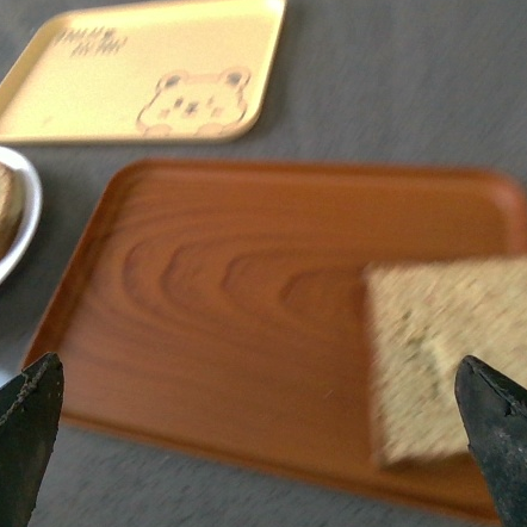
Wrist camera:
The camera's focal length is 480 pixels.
The lateral offset of the plate at [203, 322] from the gripper fingertips is 2.0 cm to the left.
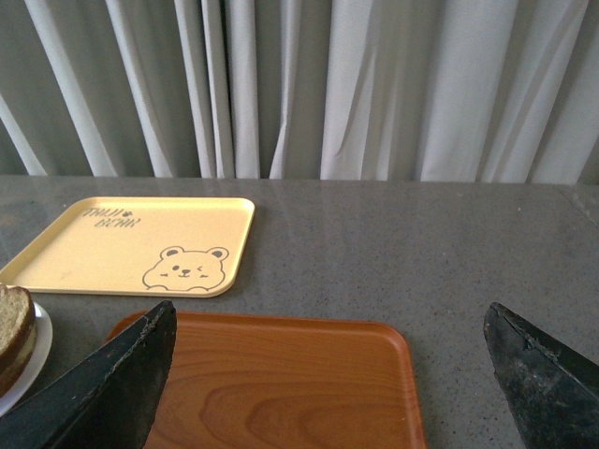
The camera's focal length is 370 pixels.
The lateral offset of the plate at [32, 369] from the gripper fingertips is 24.8 cm to the left.
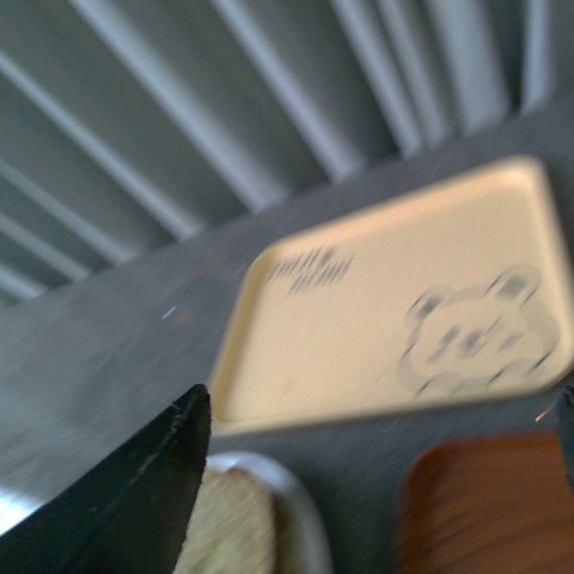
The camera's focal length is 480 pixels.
The lateral offset of the plate at [303, 543] from the gripper fingertips is 3.2 cm to the left.
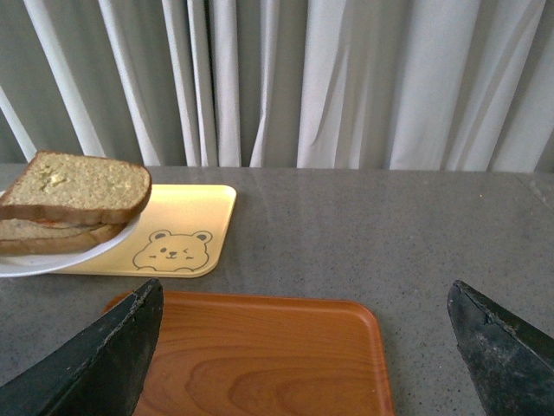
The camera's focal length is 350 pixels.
The lateral offset of the plate at [14, 266] from the gripper fingertips is 28.6 cm to the left.
